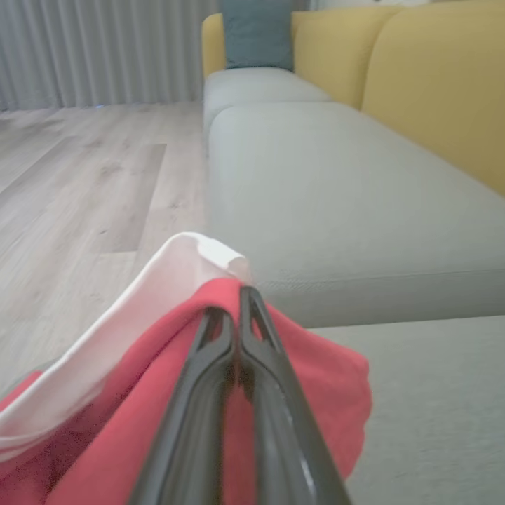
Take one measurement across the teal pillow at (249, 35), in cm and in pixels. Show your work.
Physical size ≈ 43.4 cm
Opposite edges: (224, 35), (290, 35)
Size in pixels = 290 − 224 = 66 px
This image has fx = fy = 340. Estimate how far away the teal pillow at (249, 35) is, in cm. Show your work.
Distance = focal length × physical size ÷ size in pixels = 340 × 43.4 ÷ 66 = 223.6 cm
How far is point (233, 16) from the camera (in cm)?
217.2
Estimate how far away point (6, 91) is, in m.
3.035
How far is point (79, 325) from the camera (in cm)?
86.7
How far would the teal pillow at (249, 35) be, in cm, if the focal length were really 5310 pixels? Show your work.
Distance = focal length × physical size ÷ size in pixels = 5310 × 43.4 ÷ 66 = 3491.7 cm
